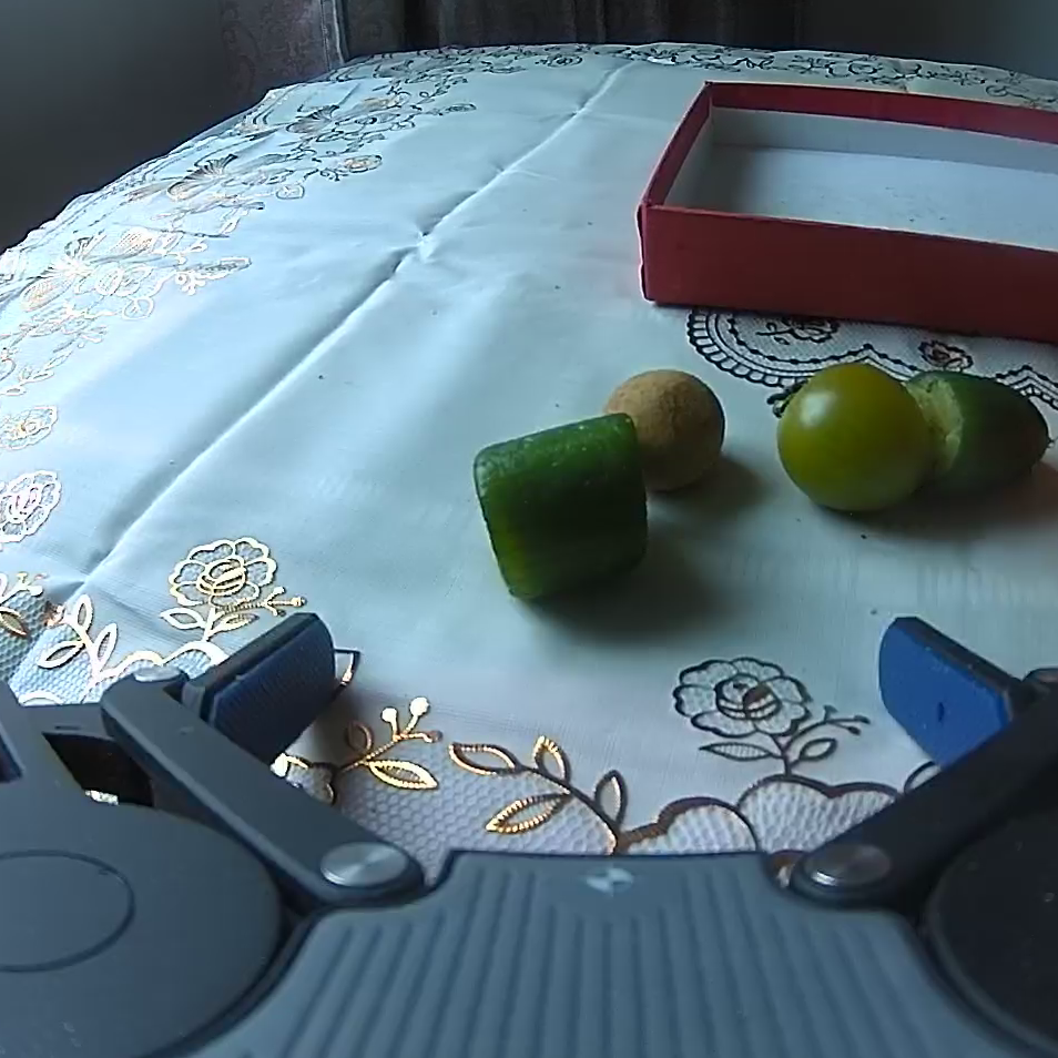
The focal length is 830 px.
After rotating the image a quarter turn to the left, would the small brown round fruit at [677, 417] sit above or below the green tomato at [855, 441]?
Below
Is it accurate to tell a viewer of this photo that the green tomato at [855, 441] sits on the right side of the small brown round fruit at [677, 417]?
Yes
